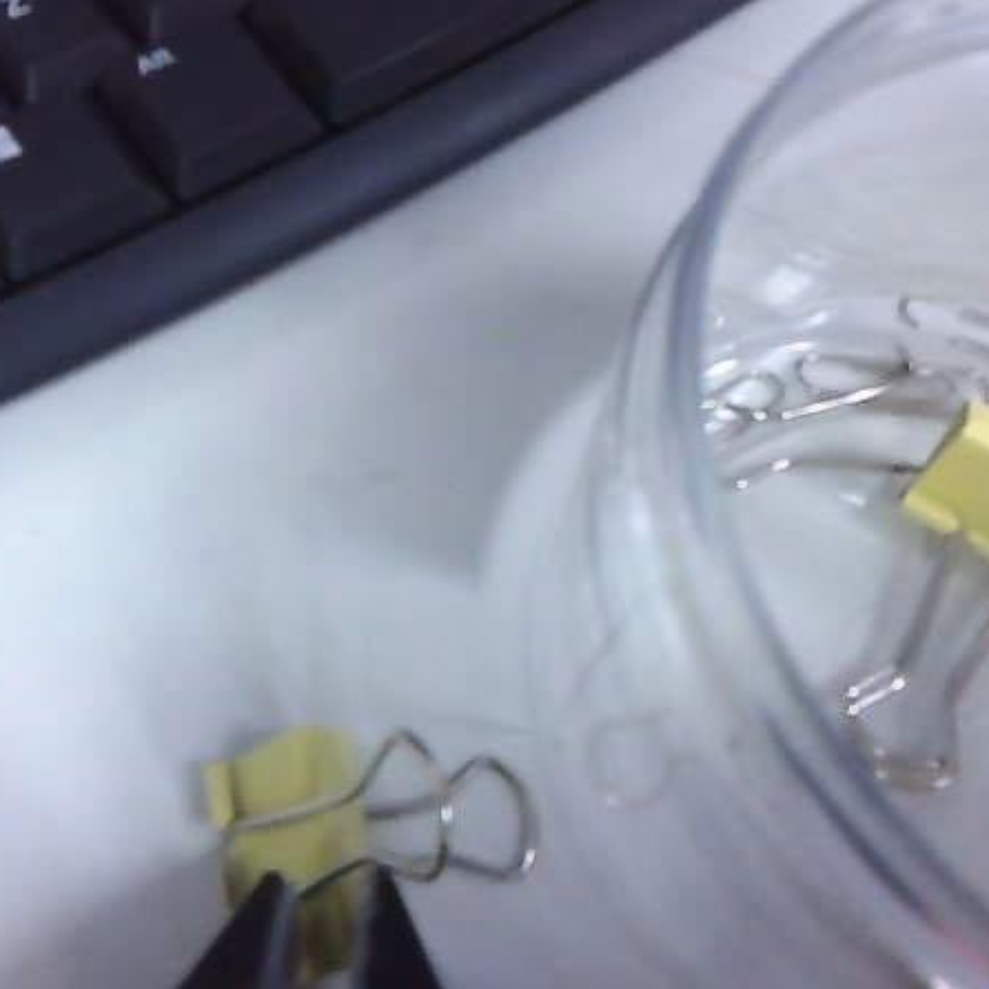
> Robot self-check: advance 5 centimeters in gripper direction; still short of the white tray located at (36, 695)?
nope
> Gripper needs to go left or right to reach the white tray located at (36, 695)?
For the white tray located at (36, 695), it's left.
